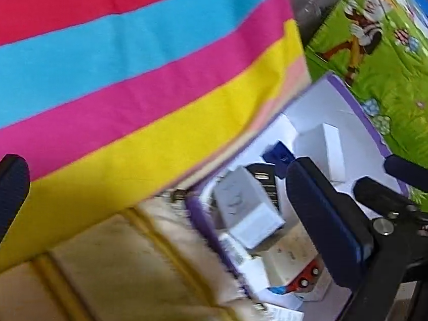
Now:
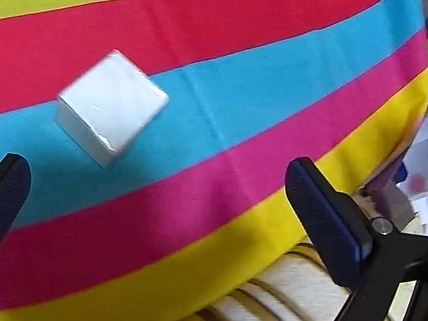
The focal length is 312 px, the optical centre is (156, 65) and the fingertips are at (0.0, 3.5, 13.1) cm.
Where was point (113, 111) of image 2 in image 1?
out of view
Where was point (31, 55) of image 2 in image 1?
out of view
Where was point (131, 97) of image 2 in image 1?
out of view
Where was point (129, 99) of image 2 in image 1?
out of view
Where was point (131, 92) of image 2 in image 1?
out of view
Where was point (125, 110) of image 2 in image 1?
out of view
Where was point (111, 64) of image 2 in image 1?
out of view
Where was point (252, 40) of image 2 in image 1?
[20, 33]
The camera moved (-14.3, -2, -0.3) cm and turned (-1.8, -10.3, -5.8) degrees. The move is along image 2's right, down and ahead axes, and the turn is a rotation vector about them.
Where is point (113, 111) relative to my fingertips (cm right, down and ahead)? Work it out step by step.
Match in image 1: out of view, so can't triangulate
Depth ≈ 14.5 cm
Right of the camera = (x − centre x) × depth ÷ focal length = (113 − 156) × 14.5 ÷ 312 = -2.0 cm
Down from the camera = (y − centre y) × depth ÷ focal length = (111 − 65) × 14.5 ÷ 312 = 2.1 cm
From the fingertips = (right, down, depth) − fingertips = (-2.0, 2.1, 14.5) − (0.0, 3.5, 13.1) = (-2.0, -1.4, 1.4) cm
Would closing now pinch that exact spot? no
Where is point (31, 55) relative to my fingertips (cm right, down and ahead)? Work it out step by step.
Match in image 1: out of view, so can't triangulate
Depth ≈ 18.3 cm
Right of the camera ≈ -7.8 cm
Down from the camera ≈ -0.6 cm
From the fingertips = (right, down, depth) − fingertips = (-7.8, -0.6, 18.3) − (0.0, 3.5, 13.1) = (-7.8, -4.1, 5.2) cm
Would closing now pinch that exact spot? no
